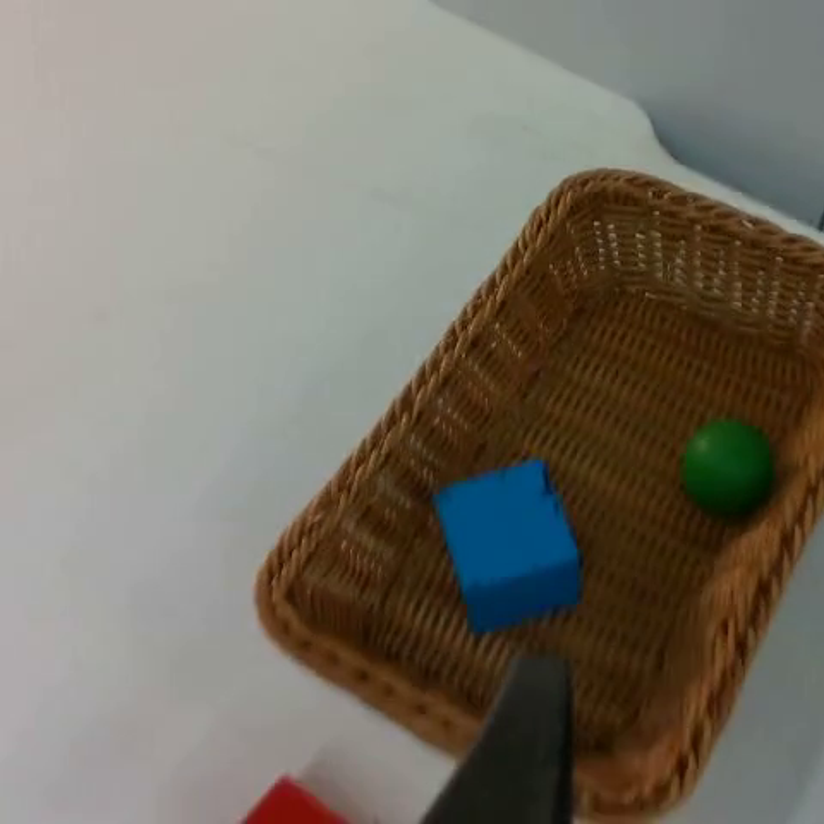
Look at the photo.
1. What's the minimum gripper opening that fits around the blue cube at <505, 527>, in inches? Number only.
1.9
